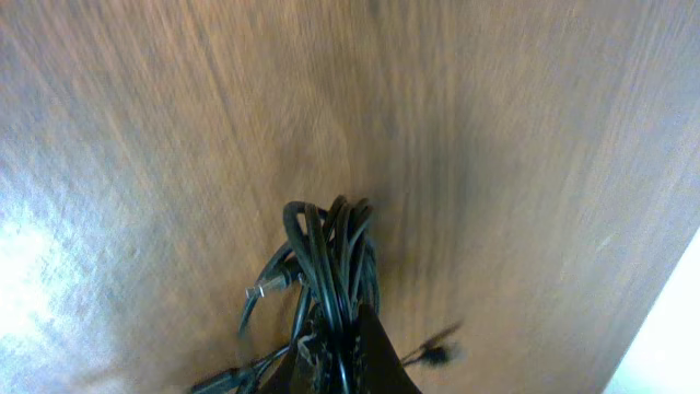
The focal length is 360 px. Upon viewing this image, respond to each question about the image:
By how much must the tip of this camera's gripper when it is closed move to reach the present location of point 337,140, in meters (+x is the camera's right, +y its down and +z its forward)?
(-0.005, -0.059, 0.062)

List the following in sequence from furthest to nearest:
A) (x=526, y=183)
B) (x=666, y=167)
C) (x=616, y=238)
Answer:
(x=616, y=238)
(x=666, y=167)
(x=526, y=183)

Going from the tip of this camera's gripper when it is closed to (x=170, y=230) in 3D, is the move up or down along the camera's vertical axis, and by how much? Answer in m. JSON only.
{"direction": "up", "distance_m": 0.020}

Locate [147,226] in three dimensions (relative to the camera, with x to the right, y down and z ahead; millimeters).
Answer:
(-80, 11, 139)

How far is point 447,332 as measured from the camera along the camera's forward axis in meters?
0.286

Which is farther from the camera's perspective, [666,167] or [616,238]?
[616,238]

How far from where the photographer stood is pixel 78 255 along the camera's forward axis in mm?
133

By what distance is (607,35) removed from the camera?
199 millimetres

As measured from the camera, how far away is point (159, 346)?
0.559ft

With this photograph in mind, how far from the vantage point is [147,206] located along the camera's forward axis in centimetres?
13.5

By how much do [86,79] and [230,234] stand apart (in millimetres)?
77

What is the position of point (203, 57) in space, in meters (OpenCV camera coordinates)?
(-0.050, -0.047, 0.119)

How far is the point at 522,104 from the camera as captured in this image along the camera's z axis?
0.643ft

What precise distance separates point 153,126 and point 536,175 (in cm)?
22.2

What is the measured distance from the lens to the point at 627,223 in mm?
337

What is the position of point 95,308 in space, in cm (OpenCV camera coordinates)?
(-10.6, 4.6, 14.6)

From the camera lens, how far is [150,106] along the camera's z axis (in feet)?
0.392

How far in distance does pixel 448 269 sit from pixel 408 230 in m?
0.059

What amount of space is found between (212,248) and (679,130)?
368mm

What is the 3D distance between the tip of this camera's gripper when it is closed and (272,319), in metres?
0.111

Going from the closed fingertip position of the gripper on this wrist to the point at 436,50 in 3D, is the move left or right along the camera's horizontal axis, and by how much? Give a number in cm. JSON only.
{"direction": "right", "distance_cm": 3.9}

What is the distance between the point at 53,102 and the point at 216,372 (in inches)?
6.07

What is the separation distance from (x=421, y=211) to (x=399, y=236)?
1.9cm

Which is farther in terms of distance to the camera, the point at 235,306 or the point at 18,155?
the point at 235,306

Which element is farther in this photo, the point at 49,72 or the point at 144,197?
the point at 144,197

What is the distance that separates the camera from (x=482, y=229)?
0.778 feet

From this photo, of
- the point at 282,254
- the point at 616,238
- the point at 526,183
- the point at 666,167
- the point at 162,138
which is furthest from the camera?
the point at 616,238
